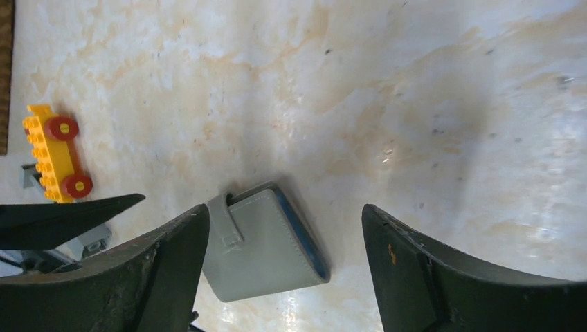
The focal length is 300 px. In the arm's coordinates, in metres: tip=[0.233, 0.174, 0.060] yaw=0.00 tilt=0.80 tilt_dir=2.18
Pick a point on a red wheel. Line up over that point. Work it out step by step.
Red wheel: pixel (61, 129)
Where the gripper would land: (326, 184)
Error right in the picture ≈ -0.294 m
Error up in the picture ≈ 0.018 m
Picture right, in the arm's axes = (cos(yaw), sin(yaw)) = (cos(0.00), sin(0.00)) = (1.000, 0.000)
Picture up, in the arm's axes = (-sin(yaw), cos(yaw)) = (0.000, 1.000)
Move = error right × picture right + error up × picture up = -0.294 × (1.000, 0.000) + 0.018 × (0.000, 1.000) = (-0.294, 0.018) m
New position = tip + move = (0.233, 0.174) + (-0.294, 0.018) = (-0.061, 0.192) m
Length of the move = √((-0.294)² + 0.018²) = 0.295 m
Lined up already (within 0.02 m)? 0.295 ≥ 0.02, so no
